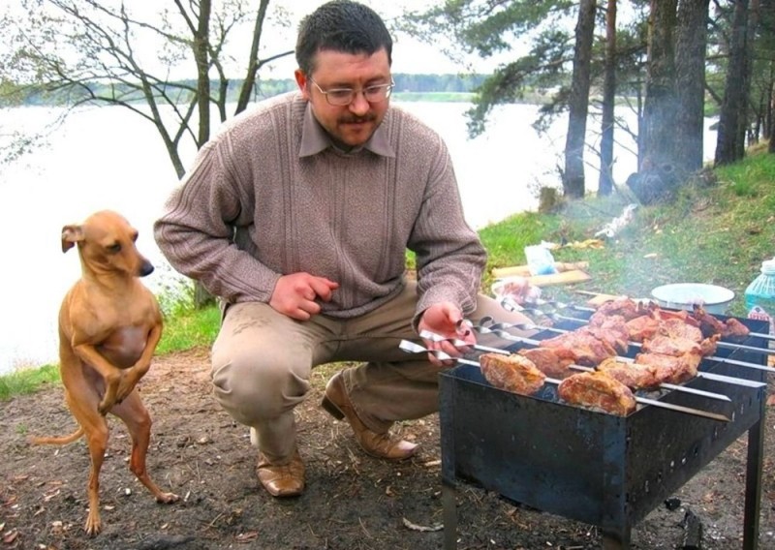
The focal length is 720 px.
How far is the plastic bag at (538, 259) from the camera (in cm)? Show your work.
Opposite edges: (538, 244), (544, 274)
Actual size ≈ 27.7 cm
Apparent size = √((544 − 538)² + (274 − 244)²) = 31 px
Distance from the camera = focal length × actual size / apparent size = 720 × 27.7 / 31 = 643.4 cm
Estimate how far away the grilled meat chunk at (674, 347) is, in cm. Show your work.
Opposite edges: (641, 345), (716, 346)
Actual size ≈ 23.0 cm
Apparent size = √((716 − 641)² + (346 − 345)²) = 75 px
Distance from the camera = focal length × actual size / apparent size = 720 × 23.0 / 75 = 220.8 cm
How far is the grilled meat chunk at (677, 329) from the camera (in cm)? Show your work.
Opposite edges: (659, 325), (703, 338)
Actual size ≈ 15.1 cm
Apparent size = √((703 − 659)² + (338 − 325)²) = 46 px
Distance from the camera = focal length × actual size / apparent size = 720 × 15.1 / 46 = 236.3 cm
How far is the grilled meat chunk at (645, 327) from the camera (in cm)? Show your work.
Opposite edges: (625, 325), (659, 325)
Actual size ≈ 11.3 cm
Apparent size = 659 − 625 = 34 px
Distance from the camera = focal length × actual size / apparent size = 720 × 11.3 / 34 = 239.3 cm
